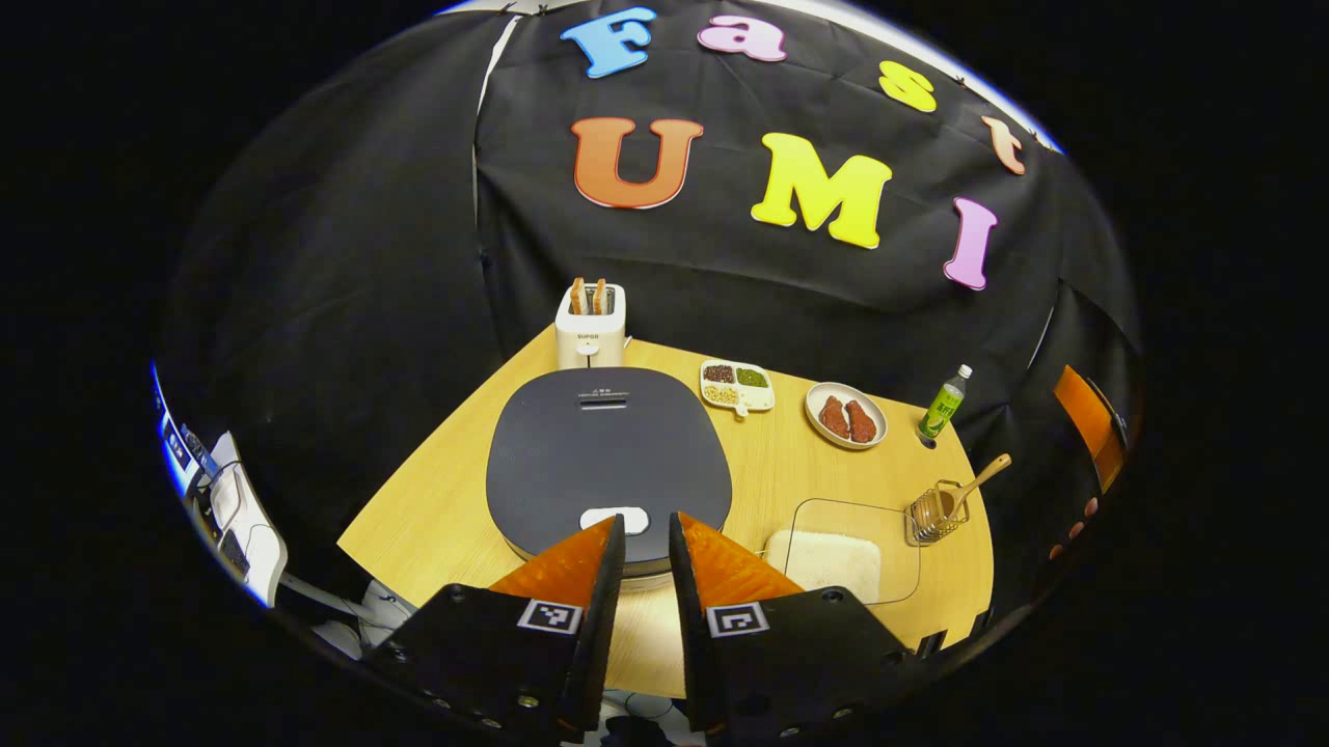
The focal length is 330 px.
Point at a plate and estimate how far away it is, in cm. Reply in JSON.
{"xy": [828, 387], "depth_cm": 66.5}
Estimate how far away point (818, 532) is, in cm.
38.7
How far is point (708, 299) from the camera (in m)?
0.790
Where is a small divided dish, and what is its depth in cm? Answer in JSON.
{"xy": [735, 395], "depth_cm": 62.5}
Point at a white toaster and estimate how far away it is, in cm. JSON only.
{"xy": [588, 333], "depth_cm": 50.0}
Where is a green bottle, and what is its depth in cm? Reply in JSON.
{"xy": [943, 408], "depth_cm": 50.5}
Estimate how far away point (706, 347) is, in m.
0.866
